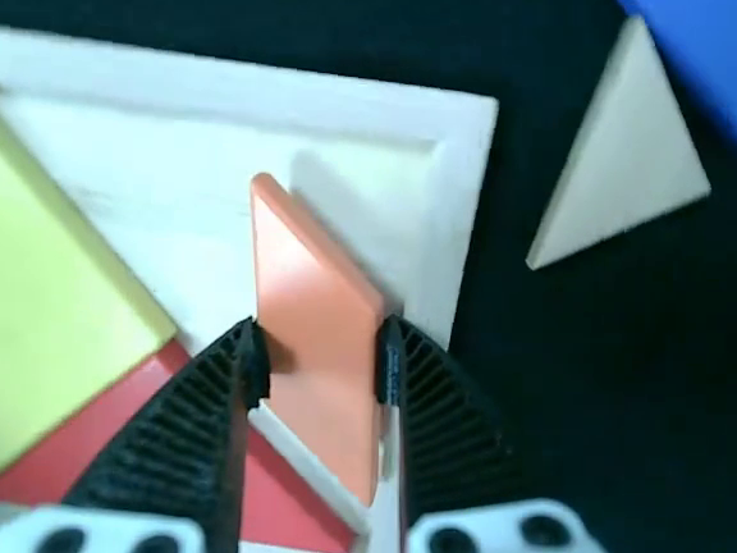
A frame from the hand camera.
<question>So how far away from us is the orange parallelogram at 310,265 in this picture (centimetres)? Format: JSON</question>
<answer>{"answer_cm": 12.2}</answer>
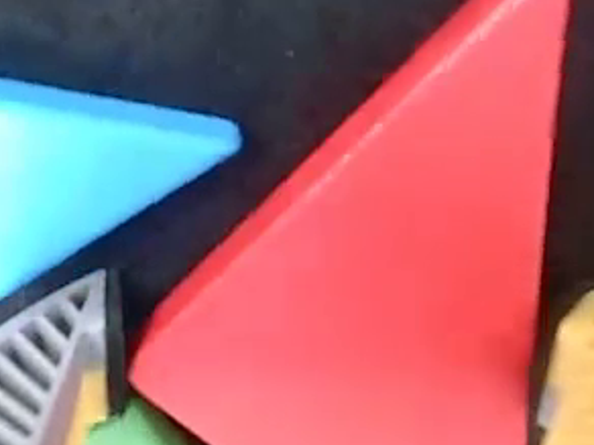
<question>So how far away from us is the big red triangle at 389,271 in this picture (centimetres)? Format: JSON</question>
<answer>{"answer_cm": 10.8}</answer>
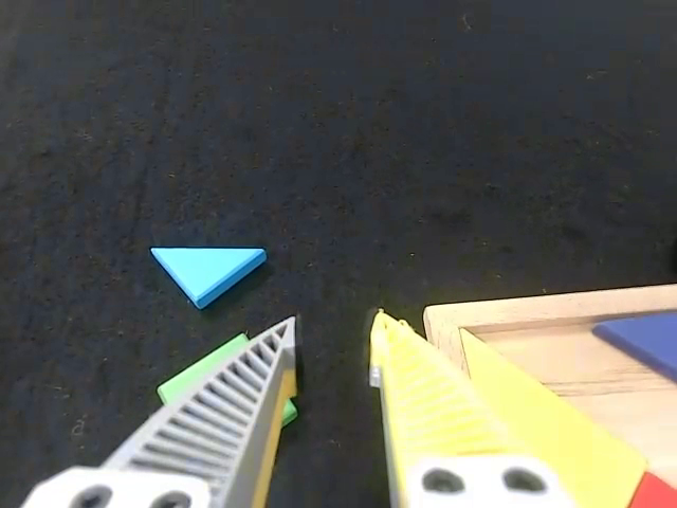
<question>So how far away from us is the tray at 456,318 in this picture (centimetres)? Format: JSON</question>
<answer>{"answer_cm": 15.5}</answer>
